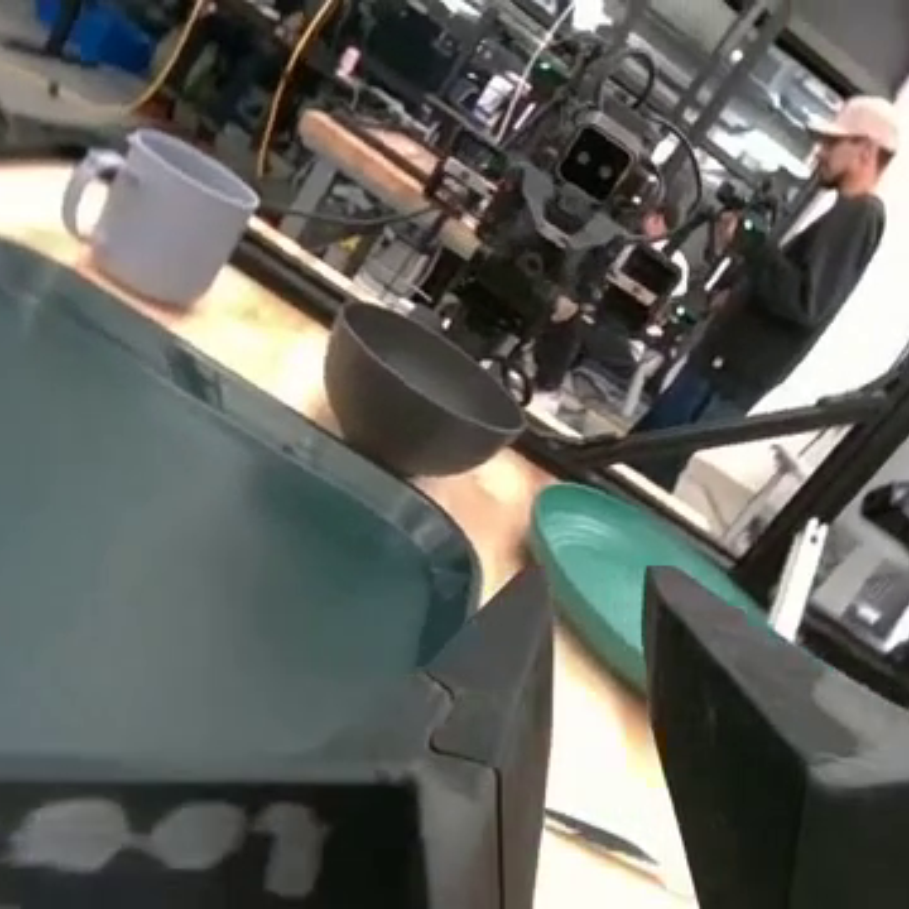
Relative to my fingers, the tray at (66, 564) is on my left.
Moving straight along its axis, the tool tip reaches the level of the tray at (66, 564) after 19 centimeters.
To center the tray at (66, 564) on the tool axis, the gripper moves 19 centimeters left and 9 centimeters down.
